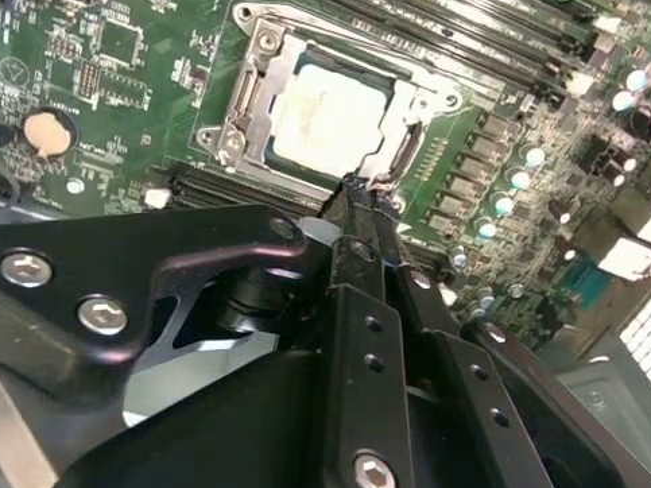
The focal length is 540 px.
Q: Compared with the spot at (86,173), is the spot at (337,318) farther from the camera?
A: no
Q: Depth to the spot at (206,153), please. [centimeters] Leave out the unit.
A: 24.4
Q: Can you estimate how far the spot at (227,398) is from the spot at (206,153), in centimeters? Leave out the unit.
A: 18.8
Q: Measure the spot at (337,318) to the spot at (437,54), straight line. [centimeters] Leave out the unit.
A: 16.6
